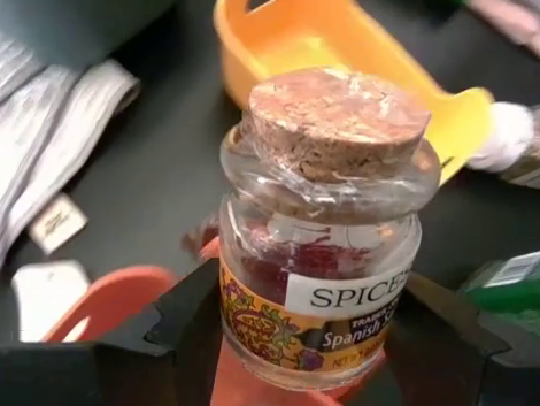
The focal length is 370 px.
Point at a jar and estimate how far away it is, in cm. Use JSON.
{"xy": [332, 167], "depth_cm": 5.8}
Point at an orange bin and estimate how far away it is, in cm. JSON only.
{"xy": [286, 36], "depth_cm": 26.5}
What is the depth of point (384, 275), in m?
0.066
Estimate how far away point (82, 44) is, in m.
0.208
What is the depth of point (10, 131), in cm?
21.3
